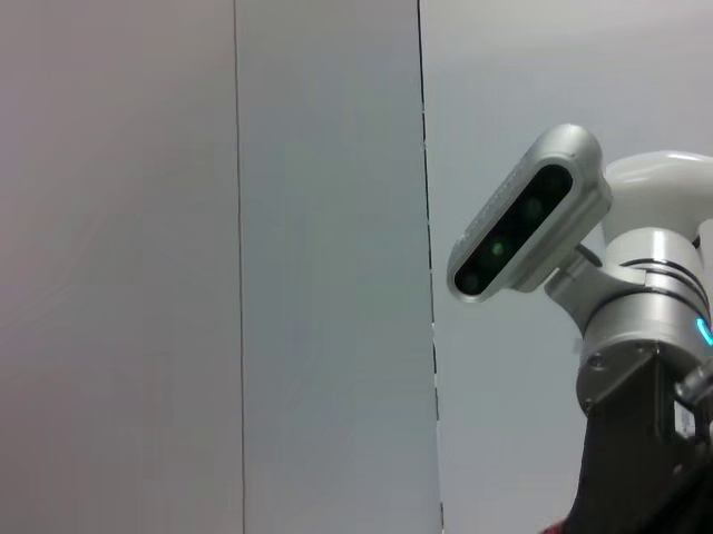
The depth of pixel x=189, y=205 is 0.593 m.
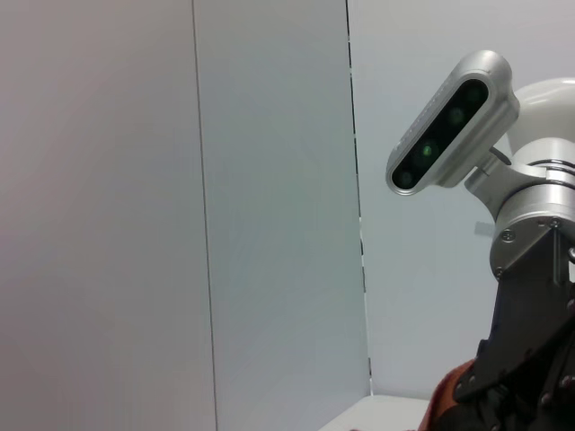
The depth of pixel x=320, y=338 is 0.830 m.
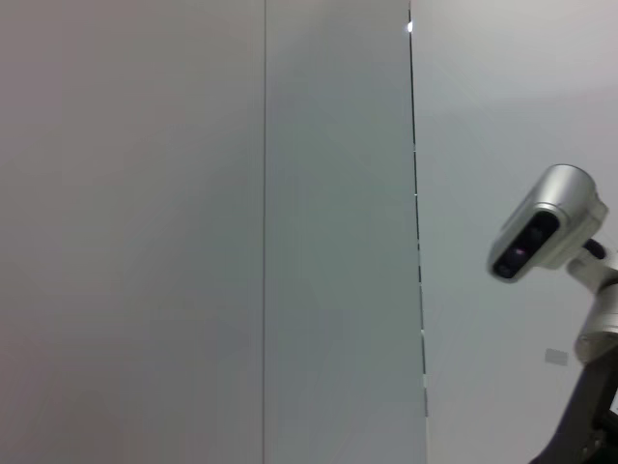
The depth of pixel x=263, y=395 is 0.668 m.
